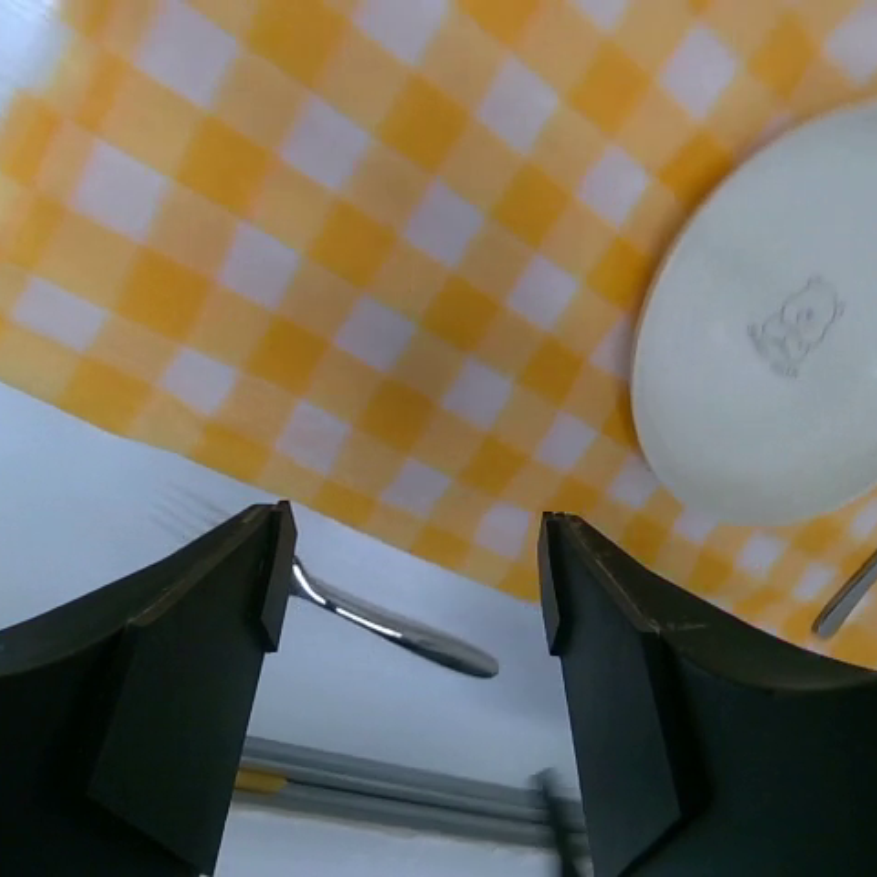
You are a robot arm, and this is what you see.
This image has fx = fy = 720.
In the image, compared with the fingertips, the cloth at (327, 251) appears higher.
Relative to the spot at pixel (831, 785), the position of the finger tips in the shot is higher.
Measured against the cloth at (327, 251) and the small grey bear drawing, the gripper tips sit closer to the cloth.
